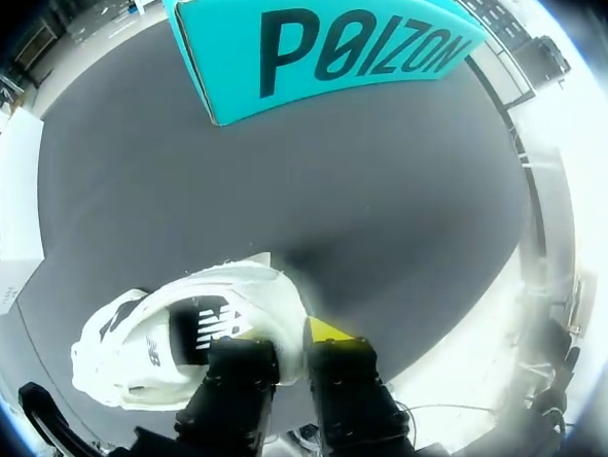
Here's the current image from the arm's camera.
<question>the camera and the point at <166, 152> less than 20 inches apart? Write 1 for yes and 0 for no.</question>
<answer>1</answer>
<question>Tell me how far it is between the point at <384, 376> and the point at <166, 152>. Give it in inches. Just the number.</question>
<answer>14.9</answer>
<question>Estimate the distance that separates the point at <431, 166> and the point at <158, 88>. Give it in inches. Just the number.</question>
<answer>14.8</answer>
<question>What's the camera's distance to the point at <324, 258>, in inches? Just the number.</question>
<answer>8.5</answer>
